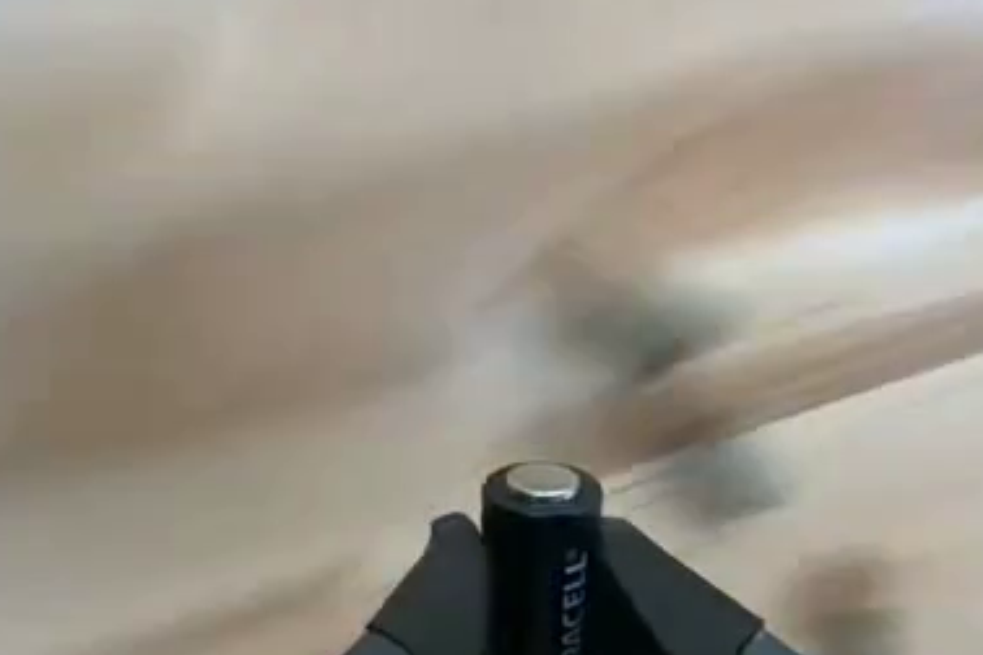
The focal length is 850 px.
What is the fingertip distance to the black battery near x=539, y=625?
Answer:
0.6 in.
